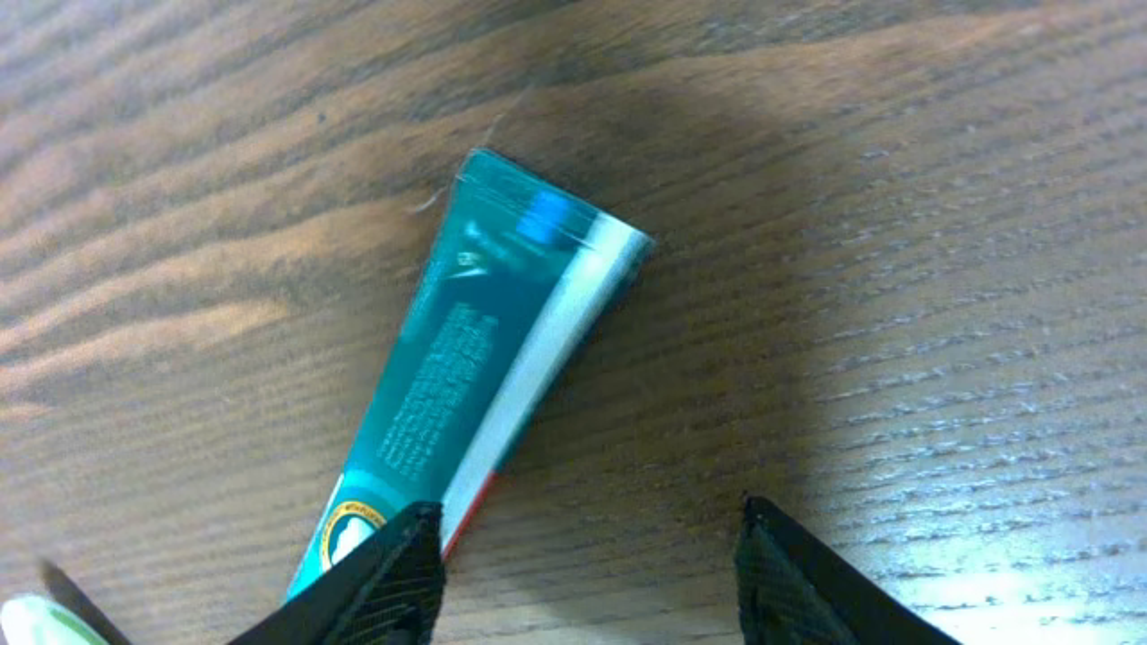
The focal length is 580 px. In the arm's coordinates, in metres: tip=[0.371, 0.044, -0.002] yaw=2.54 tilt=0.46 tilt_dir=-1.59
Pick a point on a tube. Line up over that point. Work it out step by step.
Tube: pixel (534, 257)
Spot straight below the gripper: (585, 512)
Offset right in the image ≈ -0.006 m
Offset up in the image ≈ 0.044 m
Image right, in the arm's axes = (cos(yaw), sin(yaw)) = (cos(2.54), sin(2.54)) = (-0.824, 0.566)
Image up, in the arm's axes = (-sin(yaw), cos(yaw)) = (-0.566, -0.824)
Move = offset right * image right + offset up * image up = -0.006 * (-0.824, 0.566) + 0.044 * (-0.566, -0.824) = (-0.020, -0.040) m
Goal = tip + move = (0.371, 0.044) + (-0.020, -0.040) = (0.351, 0.004) m
Distance to move = sqrt((-0.020)^2 + (-0.040)^2) = 0.045 m
Already lined up (within 0.02 m)? 0.045 >= 0.02, so no
